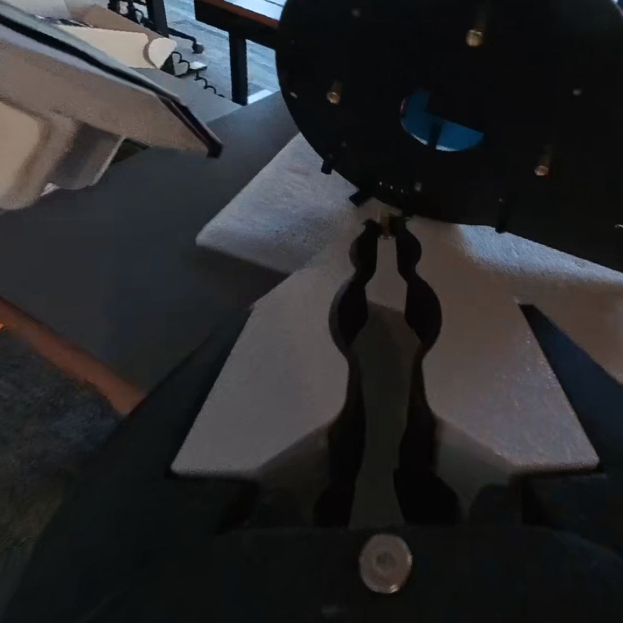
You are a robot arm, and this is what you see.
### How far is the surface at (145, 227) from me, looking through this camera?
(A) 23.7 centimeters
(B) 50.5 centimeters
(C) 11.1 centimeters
(A) 23.7 centimeters

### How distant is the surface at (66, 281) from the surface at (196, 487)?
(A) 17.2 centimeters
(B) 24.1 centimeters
(A) 17.2 centimeters

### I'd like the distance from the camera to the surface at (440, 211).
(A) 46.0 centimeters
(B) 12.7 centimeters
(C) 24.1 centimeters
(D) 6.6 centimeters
(C) 24.1 centimeters

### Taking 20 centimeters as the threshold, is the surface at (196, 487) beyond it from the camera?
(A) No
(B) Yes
(A) No

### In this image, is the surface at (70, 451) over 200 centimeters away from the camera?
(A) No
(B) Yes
(A) No

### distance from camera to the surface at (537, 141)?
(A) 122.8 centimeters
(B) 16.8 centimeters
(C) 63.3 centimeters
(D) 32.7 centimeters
(B) 16.8 centimeters

